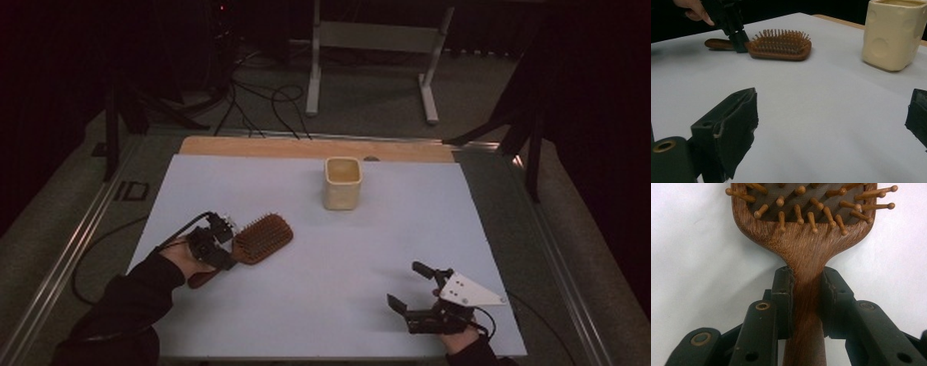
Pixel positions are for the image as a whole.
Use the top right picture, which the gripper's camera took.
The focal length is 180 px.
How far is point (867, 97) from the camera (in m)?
0.262
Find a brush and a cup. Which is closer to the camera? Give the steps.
Brush: pixel (779, 45), depth ≈ 35.8 cm
Cup: pixel (894, 29), depth ≈ 27.3 cm
Depths: 27.3 < 35.8
Closer: cup
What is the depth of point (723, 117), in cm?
6.4
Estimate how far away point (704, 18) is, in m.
0.347
